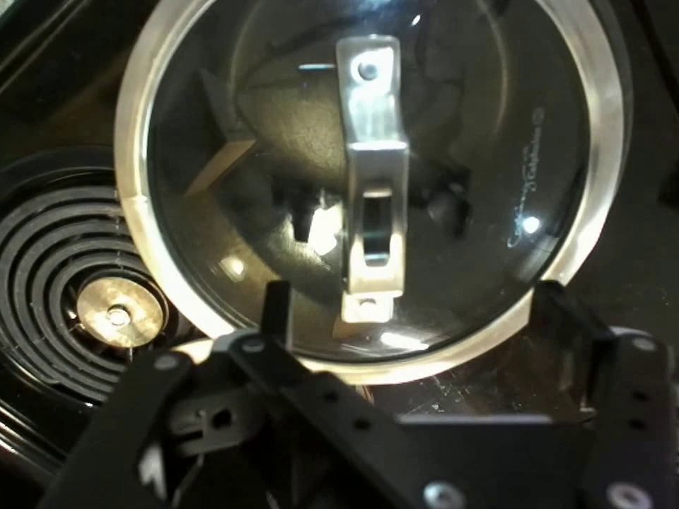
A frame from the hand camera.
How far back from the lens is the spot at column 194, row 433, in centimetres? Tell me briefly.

Looks like 11.3cm.

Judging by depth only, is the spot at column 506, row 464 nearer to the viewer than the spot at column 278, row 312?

Yes

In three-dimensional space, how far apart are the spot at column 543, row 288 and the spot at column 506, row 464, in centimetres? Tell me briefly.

Roughly 8.3cm in a straight line.

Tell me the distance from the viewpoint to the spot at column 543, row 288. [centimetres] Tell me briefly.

Close to 15.9cm.

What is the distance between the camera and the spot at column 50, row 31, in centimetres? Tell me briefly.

I'd say 27.4cm.

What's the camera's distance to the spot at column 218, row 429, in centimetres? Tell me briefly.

The camera is 11.6cm from the spot at column 218, row 429.

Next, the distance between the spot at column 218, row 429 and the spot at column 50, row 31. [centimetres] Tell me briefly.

Around 25.9cm.

